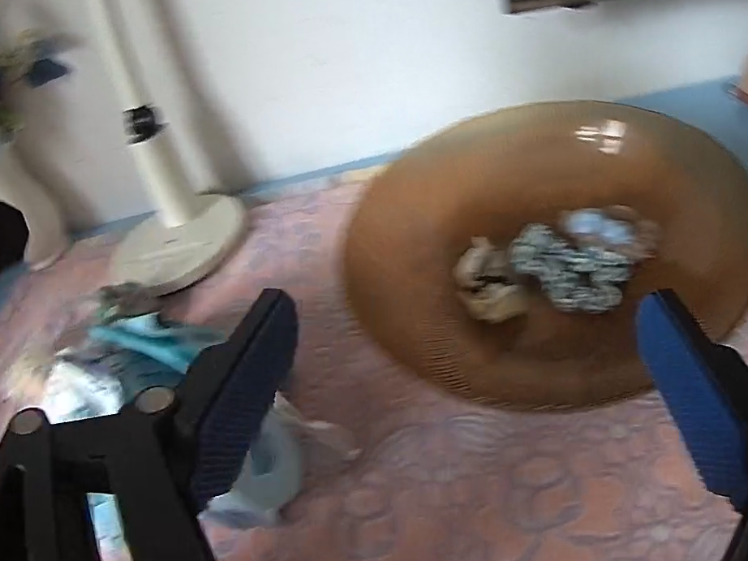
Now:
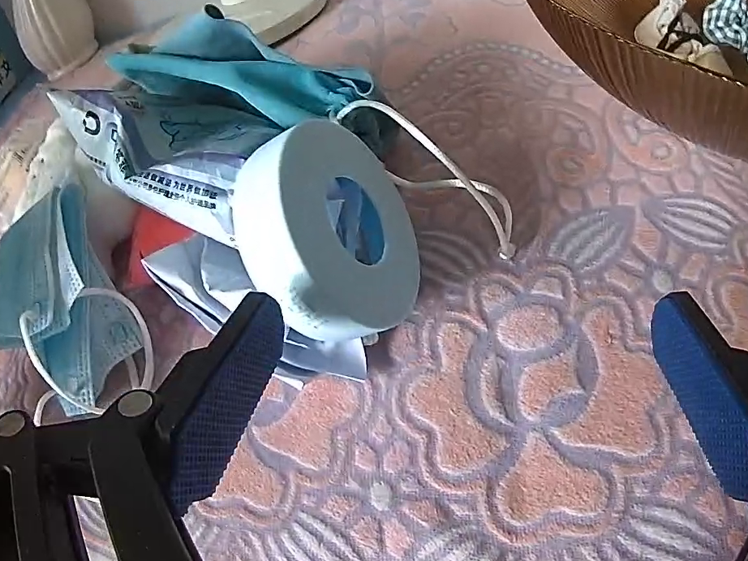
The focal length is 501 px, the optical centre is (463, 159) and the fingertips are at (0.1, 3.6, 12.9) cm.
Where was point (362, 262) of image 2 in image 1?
[261, 473]
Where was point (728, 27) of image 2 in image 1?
[529, 261]
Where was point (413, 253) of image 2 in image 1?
[296, 460]
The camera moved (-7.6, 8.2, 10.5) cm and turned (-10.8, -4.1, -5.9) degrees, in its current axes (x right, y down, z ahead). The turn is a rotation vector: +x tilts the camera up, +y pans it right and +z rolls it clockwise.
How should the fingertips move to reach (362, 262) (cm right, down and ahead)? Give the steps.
In image 1: (261, 473)
Lens distortion: too large to triangulate
Estimated depth ≈ 14.7 cm
Right of the camera ≈ -3.1 cm
Down from the camera ≈ 3.1 cm
From the fingertips = (right, down, depth) - fingertips = (-3.1, 3.1, 14.7) - (0.1, 3.6, 12.9) = (-3.2, -0.5, 1.8) cm
If I closed now, would that point be between the fingertips? no
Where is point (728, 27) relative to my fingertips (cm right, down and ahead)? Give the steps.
In image 1: (529, 261)
Lens distortion: too large to triangulate
Estimated depth ≈ 23.5 cm
Right of the camera ≈ 14.2 cm
Down from the camera ≈ -7.1 cm
From the fingertips = (right, down, depth) - fingertips = (14.2, -7.1, 23.5) - (0.1, 3.6, 12.9) = (14.1, -10.7, 10.6) cm
If I closed now, would that point be between the fingertips? no
